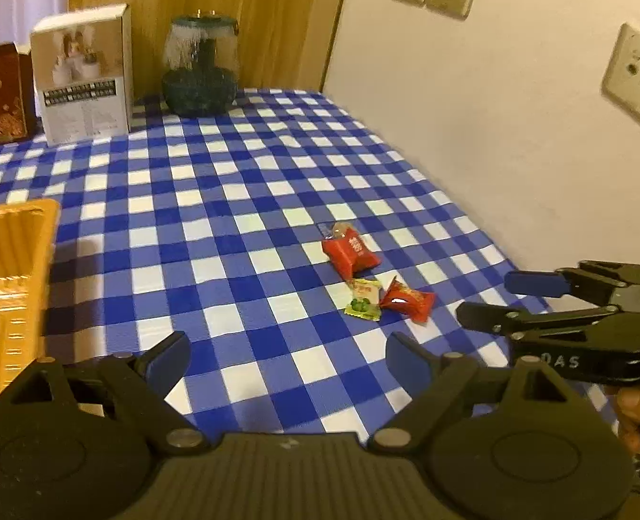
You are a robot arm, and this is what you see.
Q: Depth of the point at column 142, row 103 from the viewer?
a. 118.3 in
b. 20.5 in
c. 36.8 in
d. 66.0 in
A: b. 20.5 in
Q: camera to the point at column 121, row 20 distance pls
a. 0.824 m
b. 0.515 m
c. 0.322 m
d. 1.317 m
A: c. 0.322 m
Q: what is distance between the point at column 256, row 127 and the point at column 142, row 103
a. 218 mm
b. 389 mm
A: a. 218 mm
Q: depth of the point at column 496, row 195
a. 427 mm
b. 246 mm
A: a. 427 mm
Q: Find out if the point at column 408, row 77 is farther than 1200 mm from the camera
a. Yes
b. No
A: b. No
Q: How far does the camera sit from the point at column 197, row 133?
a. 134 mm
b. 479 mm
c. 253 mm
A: b. 479 mm
